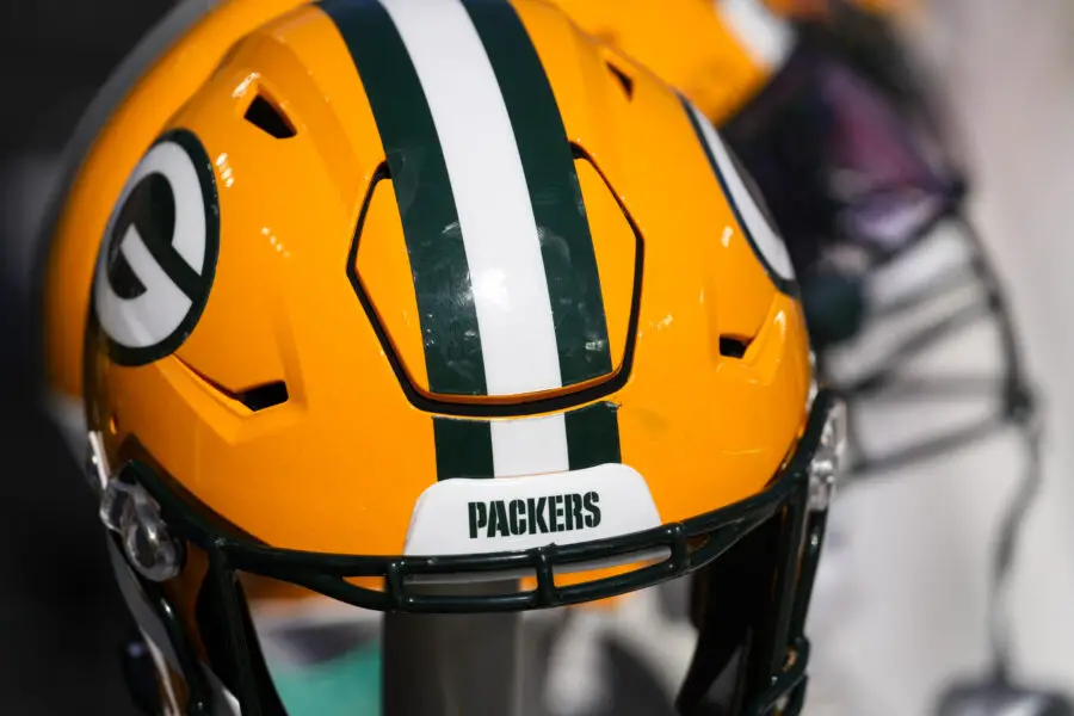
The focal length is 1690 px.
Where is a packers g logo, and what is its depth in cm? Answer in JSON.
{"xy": [158, 252], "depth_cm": 54.9}
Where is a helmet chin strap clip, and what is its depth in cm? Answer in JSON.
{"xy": [134, 519], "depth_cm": 54.6}
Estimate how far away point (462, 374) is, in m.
0.516
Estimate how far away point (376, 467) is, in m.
0.518
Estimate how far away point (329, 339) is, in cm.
52.2
